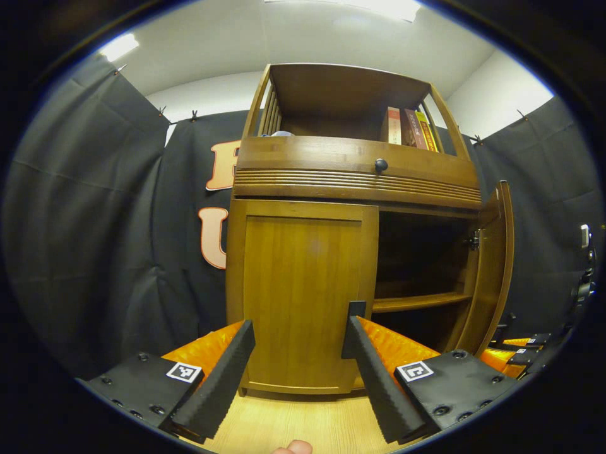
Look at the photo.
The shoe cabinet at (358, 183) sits 0.365 metres from the camera.
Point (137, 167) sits 0.663 metres from the camera.
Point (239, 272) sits 0.345 metres from the camera.
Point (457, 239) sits 0.423 metres from the camera.
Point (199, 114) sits 0.967 metres from the camera.
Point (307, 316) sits 0.339 metres from the camera.
